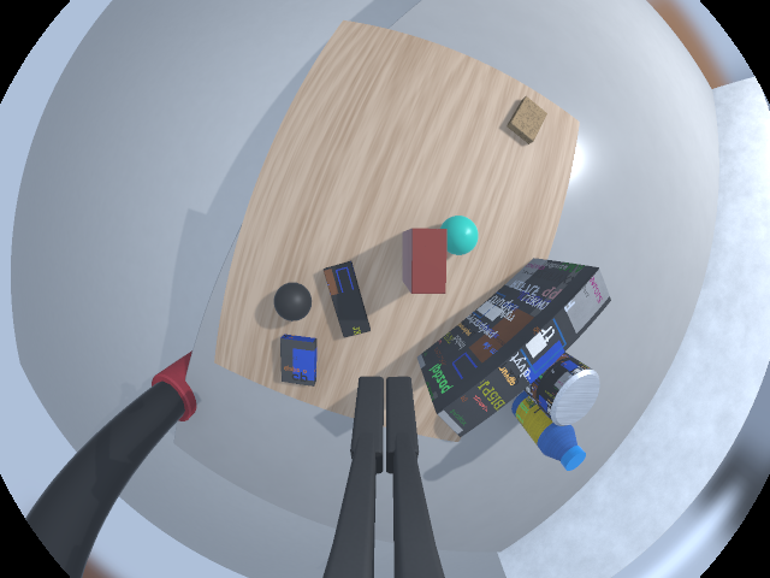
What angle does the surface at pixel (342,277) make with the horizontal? Approximately 0 deg.
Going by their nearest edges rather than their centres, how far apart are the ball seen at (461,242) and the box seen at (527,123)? Approximately 145 mm.
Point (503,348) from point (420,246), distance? Approximately 114 mm.
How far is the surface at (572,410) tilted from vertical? Approximately 90 deg.
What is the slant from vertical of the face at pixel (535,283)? Approximately 0 deg.
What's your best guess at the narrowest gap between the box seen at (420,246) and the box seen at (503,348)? Approximately 66 mm.
